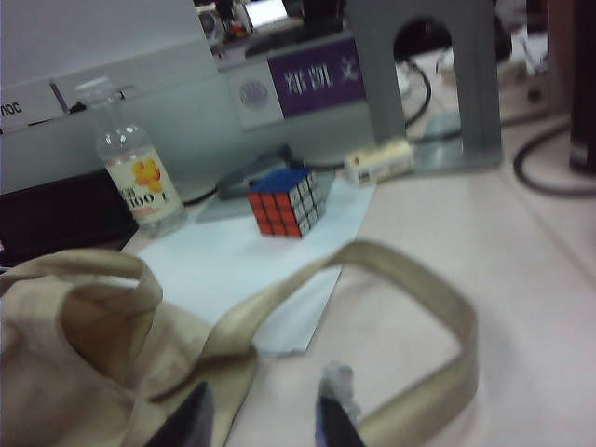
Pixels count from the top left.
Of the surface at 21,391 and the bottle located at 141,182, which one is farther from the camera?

The bottle located at 141,182

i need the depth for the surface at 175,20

Approximately 26.3 in

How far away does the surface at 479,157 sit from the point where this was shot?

Approximately 20.1 in

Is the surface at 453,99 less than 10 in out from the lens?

No

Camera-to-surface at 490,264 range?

Approximately 13.5 in

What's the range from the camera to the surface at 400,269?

Approximately 13.7 in

